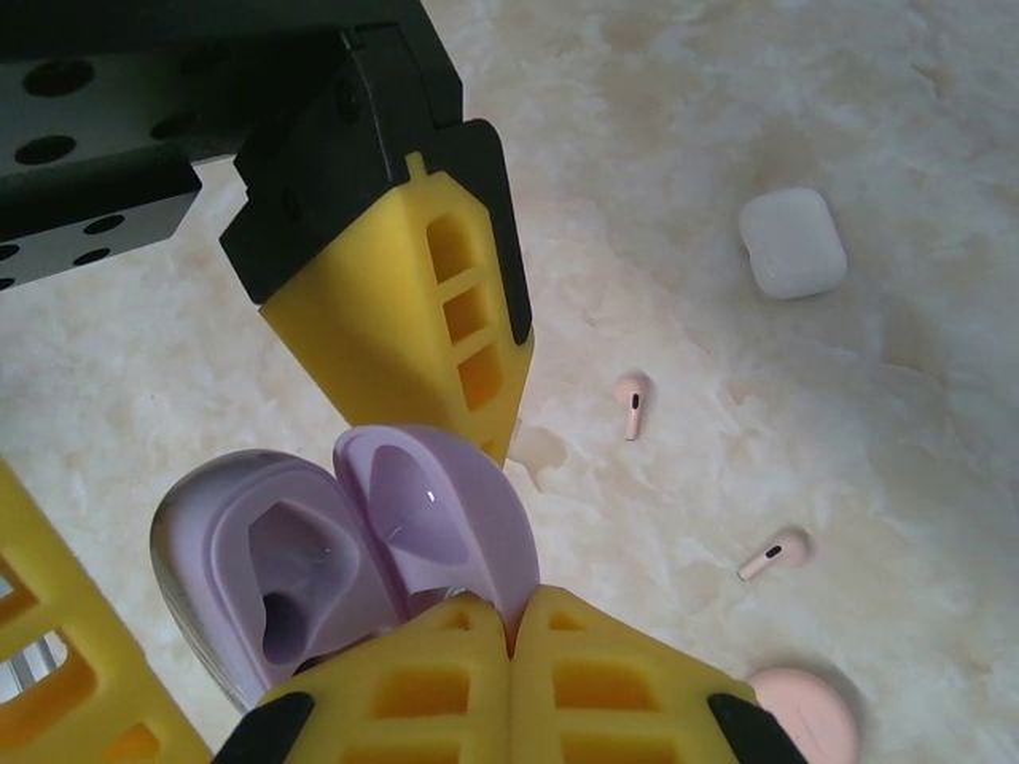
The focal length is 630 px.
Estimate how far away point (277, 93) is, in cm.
9.3
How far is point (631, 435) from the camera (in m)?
0.320
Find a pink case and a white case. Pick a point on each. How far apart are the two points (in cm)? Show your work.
Pink case: pixel (804, 709), depth: about 25.8 cm
White case: pixel (792, 244), depth: about 31.9 cm
Difference across the image: about 20.9 cm
Depth difference = 31.9 - 25.8 = 6.1 cm
Total distance = sqrt(difference across the image^2 + depth difference^2) = sqrt(20.9^2 + 6.1^2) = 21.8 cm
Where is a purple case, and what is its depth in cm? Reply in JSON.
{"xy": [255, 581], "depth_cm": 7.5}
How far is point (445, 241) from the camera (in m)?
0.099
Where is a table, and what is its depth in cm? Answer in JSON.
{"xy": [892, 446], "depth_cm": 30.1}
